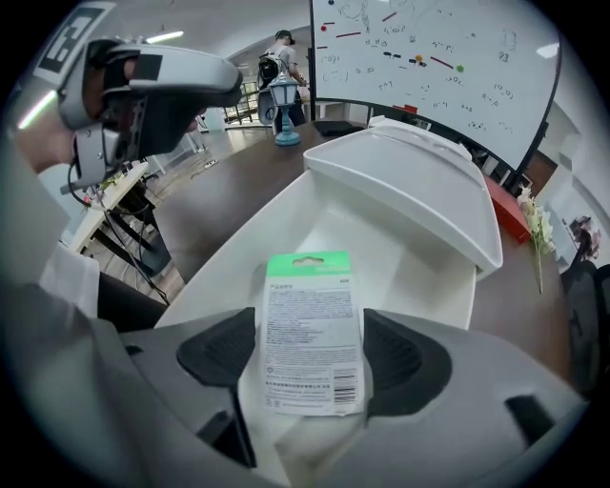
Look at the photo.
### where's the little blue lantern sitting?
it's standing on the dark table, next to the white bin.

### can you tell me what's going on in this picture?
a gripper is holding a flat package with a green top over an open white bin on a table, with a whiteboard covered in writing behind it.

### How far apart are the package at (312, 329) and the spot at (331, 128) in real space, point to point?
approximately 557 millimeters

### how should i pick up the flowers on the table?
gently, by the stems

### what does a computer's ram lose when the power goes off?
the data stored in it

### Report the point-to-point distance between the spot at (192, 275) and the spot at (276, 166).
approximately 264 millimeters

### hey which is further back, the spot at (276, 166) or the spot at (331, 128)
the spot at (331, 128)

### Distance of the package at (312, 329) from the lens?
approximately 93 millimeters

